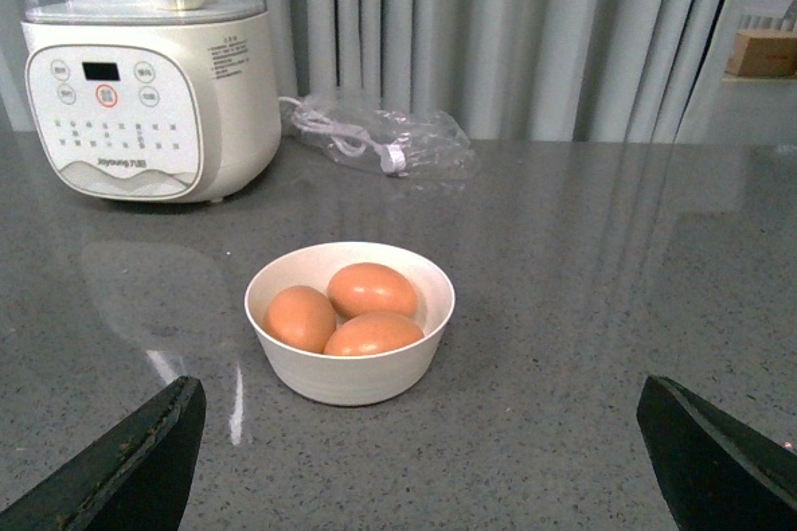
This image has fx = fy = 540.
The gap from the gripper tips to the egg near (x=374, y=332) is around 17.5 centimetres.
From the end effector fingertips to the white bowl near (x=376, y=378) it is 17.2 centimetres.
